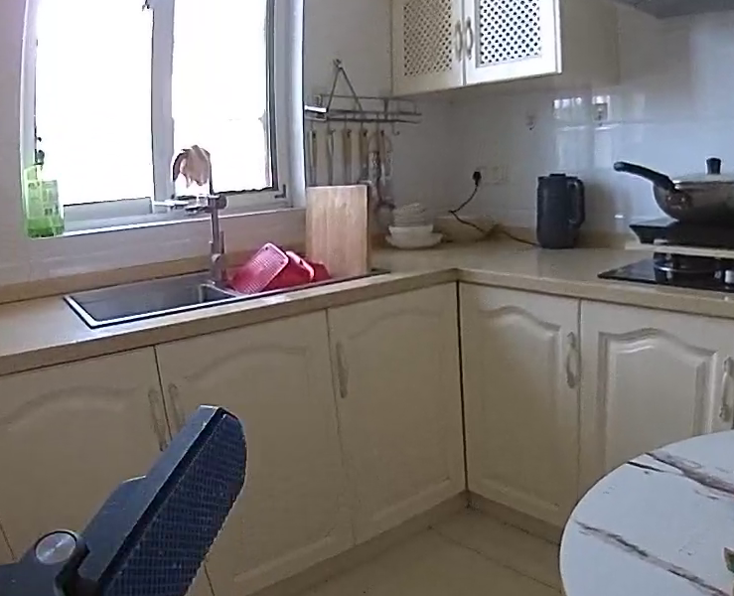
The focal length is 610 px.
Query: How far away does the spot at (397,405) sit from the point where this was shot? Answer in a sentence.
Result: Relative to the camera, the spot at (397,405) sits at a depth of 1.75 metres.
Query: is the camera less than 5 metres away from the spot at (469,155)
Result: yep
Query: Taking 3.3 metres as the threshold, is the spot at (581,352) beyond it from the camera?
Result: nope
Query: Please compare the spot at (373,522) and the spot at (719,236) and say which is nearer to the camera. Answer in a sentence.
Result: Of the spot at (373,522) and the spot at (719,236), the lower depth value goes to the spot at (719,236).
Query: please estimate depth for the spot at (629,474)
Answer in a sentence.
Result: Measured from the camera, the spot at (629,474) is 0.64 metres away.
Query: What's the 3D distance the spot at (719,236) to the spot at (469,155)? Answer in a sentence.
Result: Between the spot at (719,236) and the spot at (469,155), the distance is 1.33 metres.
